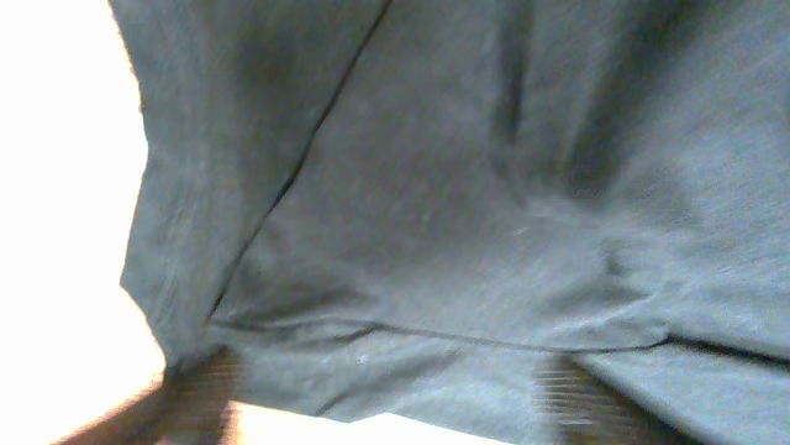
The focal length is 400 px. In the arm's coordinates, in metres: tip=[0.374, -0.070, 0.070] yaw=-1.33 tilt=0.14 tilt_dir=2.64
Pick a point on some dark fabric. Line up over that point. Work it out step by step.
Dark fabric: at (464, 190)
Spot straight below the gripper: (413, 205)
Error right in the image ≈ 0.018 m
Error up in the image ≈ 0.008 m
Image right, in the arm's axes = (cos(yaw), sin(yaw)) = (cos(-1.33), sin(-1.33)) = (0.238, -0.971)
Image up, in the arm's axes = (-sin(yaw), cos(yaw)) = (0.971, 0.238)
Move = error right * image right + error up * image up = 0.018 * (0.238, -0.971) + 0.008 * (0.971, 0.238) = (0.012, -0.016) m
New position = tip + move = (0.374, -0.070) + (0.012, -0.016) = (0.386, -0.086) m
Distance to move = sqrt(0.012^2 + (-0.016)^2) = 0.02000 m
Lined up before moving (within 0.02 m)? 0.02000 >= 0.02, so no
